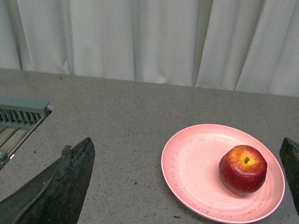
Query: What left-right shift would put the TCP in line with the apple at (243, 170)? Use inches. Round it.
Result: 5 inches to the right
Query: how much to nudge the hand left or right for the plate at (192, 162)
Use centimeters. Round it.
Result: 5 centimeters to the right
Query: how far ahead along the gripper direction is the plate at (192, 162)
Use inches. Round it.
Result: 10 inches
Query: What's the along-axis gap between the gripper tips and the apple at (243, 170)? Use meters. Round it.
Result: 0.18 meters
